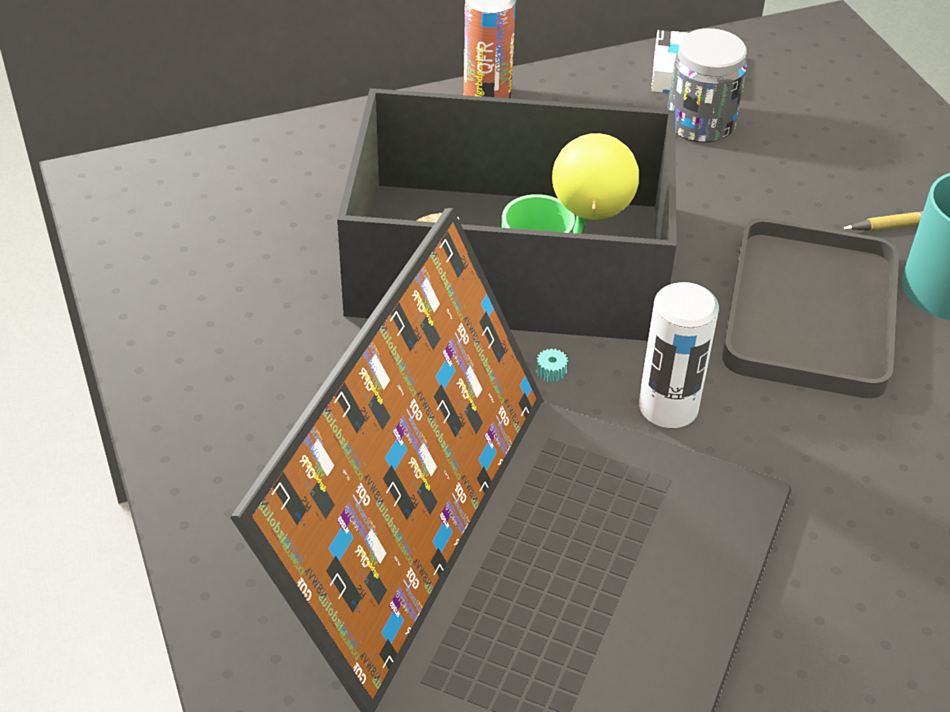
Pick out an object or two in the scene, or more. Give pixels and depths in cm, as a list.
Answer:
- marker (888, 222): 143.1 cm
- laptop (499, 524): 115.3 cm

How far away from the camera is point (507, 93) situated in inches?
61.27

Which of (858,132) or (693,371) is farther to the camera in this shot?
(858,132)

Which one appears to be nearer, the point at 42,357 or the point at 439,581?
the point at 439,581

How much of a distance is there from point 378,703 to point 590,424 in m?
0.326

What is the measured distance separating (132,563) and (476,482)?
3.588 feet

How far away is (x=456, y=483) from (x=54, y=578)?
1147mm

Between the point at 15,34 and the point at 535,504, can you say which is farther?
the point at 15,34

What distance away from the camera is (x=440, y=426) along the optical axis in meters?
1.113

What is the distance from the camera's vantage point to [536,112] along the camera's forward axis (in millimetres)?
1383

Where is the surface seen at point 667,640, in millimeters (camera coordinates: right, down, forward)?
(148, 218, 1080)

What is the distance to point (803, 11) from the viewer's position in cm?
172.3

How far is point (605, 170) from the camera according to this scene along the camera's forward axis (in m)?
1.258

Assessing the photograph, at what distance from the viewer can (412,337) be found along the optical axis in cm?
108.5

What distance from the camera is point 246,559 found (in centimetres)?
113.9

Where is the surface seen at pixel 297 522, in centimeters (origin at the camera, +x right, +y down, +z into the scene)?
(-12.1, 11.4, 96.4)

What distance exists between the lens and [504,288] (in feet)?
4.234

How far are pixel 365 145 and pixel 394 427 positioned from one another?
0.382m
